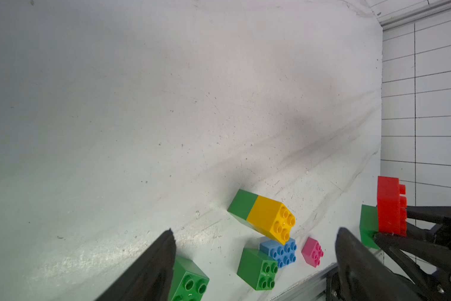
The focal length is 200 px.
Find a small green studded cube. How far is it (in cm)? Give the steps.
Location: (258, 267)
Edges: (239, 264), (275, 275)
Apparent span = sqrt((275 - 239)**2 + (275 - 264)**2) = 38 px
True span ~ 4.9 cm
Distance from the camera = focal length * true span / apparent span = 200 * 4.9 / 38 = 25.8 cm
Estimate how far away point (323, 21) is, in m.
0.447
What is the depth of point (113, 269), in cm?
17.8
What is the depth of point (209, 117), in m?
0.248
